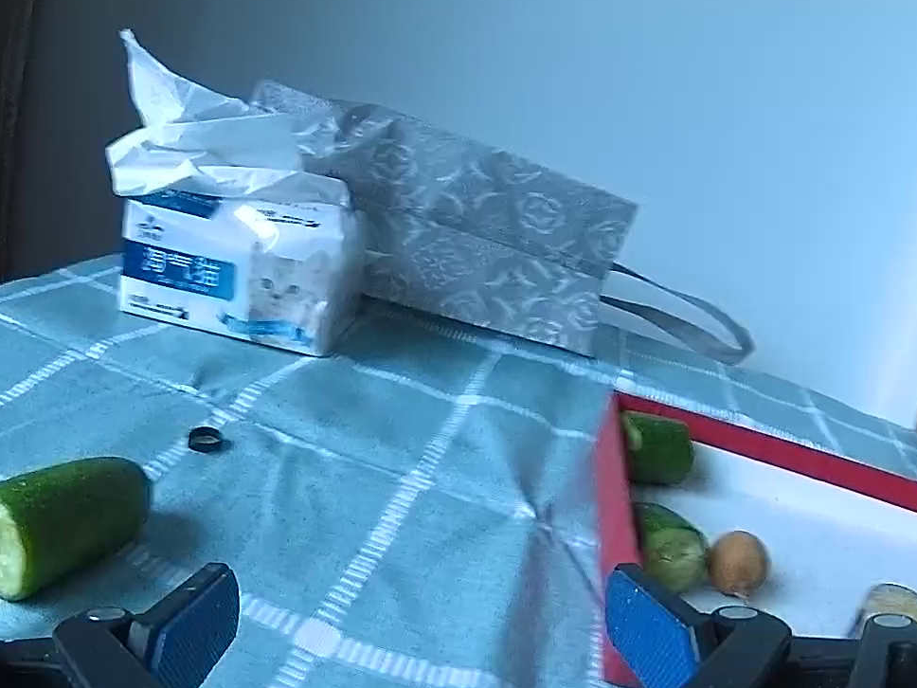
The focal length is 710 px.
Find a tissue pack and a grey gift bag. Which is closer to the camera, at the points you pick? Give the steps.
Tissue pack: pixel (243, 267), depth ≈ 37.5 cm
Grey gift bag: pixel (486, 237), depth ≈ 49.5 cm
Compare the depths: 37.5 < 49.5
Closer to the camera: tissue pack
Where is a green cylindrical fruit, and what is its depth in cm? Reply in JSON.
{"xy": [33, 528], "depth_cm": 17.7}
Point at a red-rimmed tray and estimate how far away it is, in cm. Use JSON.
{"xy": [838, 524], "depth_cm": 34.5}
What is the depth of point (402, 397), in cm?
37.7
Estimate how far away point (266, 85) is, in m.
0.485
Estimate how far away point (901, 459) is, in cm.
49.7
